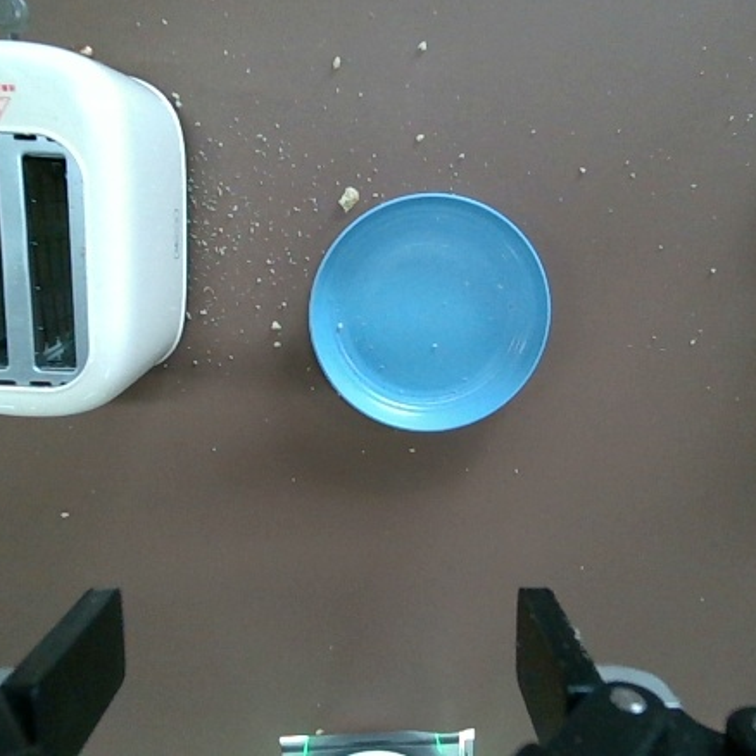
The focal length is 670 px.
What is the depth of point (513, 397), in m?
0.588
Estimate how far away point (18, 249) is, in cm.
38.8
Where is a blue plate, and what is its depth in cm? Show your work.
Position in the image: (430, 306)
Edge pixels: (309, 312), (549, 312)
Apparent size = 549 - 309 = 240 px
Actual size ≈ 19.6 cm
Distance from the camera = focal length × actual size / apparent size = 670 × 19.6 / 240 = 54.7 cm
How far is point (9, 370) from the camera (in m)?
0.403
